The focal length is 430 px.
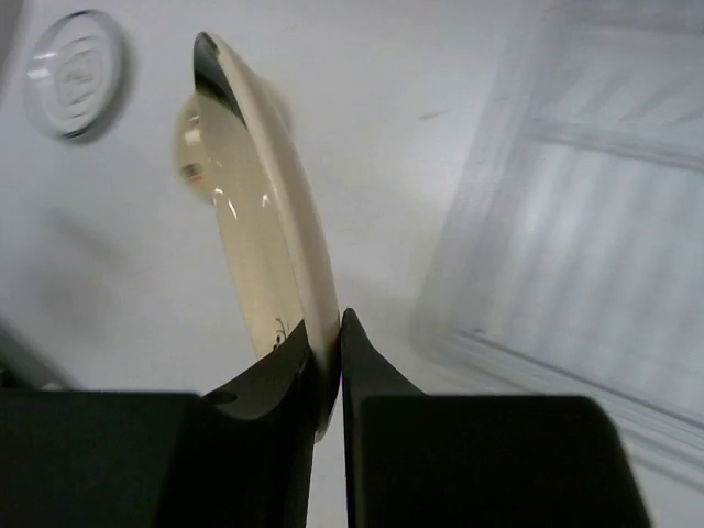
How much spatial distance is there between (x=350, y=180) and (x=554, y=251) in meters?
0.212

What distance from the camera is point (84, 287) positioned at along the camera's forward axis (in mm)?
607

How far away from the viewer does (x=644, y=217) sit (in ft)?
1.147

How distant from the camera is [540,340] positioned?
14.67 inches

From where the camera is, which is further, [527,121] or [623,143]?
[527,121]

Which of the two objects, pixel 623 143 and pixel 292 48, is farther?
pixel 292 48

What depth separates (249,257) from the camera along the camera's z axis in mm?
219

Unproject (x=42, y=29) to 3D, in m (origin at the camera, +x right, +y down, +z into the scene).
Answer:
(-0.504, -0.393, 0.694)

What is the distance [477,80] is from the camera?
1.351 ft

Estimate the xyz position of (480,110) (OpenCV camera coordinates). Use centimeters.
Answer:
(12.2, -15.3, 40.9)

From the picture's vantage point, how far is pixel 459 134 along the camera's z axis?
0.415 m

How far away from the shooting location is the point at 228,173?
208mm

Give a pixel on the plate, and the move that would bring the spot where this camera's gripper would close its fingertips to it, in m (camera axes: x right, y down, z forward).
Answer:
[259, 209], offset (-0.036, -0.044, 0.046)

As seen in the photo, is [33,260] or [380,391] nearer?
[380,391]

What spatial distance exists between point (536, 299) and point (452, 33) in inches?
10.75

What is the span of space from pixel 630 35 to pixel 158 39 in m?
0.563

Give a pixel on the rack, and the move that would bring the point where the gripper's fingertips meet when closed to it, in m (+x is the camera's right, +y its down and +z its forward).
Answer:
(594, 209), offset (0.213, -0.069, 0.215)

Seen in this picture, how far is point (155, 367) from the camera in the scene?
543 mm

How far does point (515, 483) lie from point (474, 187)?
0.400 m
